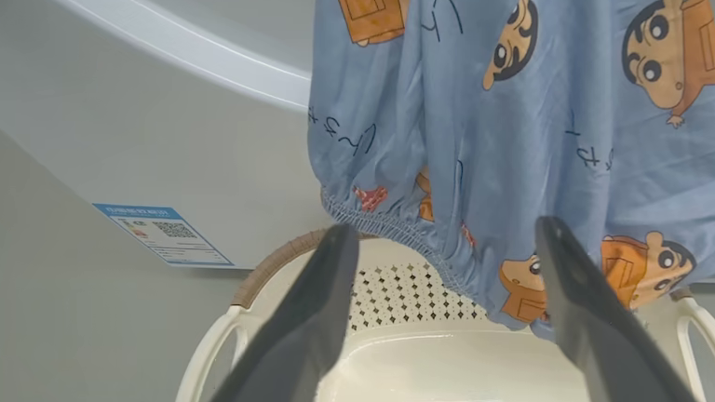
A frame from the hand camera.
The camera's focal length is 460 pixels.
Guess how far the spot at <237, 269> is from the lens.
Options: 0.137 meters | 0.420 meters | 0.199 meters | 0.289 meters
0.420 meters
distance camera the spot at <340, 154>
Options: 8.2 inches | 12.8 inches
8.2 inches
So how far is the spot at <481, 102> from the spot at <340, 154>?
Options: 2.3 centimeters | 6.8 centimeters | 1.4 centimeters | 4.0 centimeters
6.8 centimeters
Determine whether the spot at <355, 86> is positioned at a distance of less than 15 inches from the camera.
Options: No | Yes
Yes
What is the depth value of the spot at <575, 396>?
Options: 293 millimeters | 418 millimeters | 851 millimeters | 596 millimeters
293 millimeters
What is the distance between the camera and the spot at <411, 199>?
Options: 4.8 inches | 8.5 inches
8.5 inches
